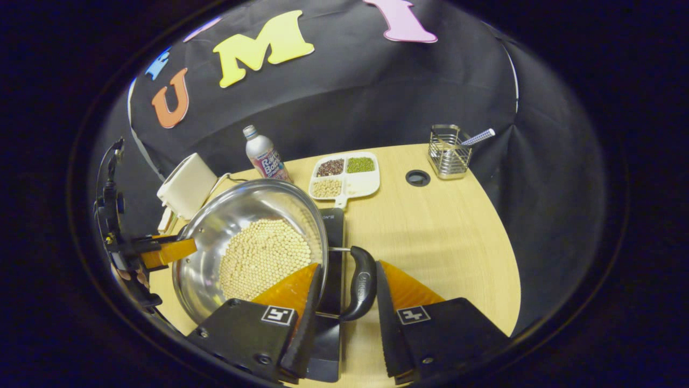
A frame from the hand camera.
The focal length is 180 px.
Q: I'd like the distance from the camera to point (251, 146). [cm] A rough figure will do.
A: 33 centimeters
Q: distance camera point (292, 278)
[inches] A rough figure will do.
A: 4 inches
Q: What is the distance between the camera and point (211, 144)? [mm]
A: 575 millimeters
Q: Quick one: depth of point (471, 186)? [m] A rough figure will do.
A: 0.30 meters
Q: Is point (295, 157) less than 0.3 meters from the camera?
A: no
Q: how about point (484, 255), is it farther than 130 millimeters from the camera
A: yes
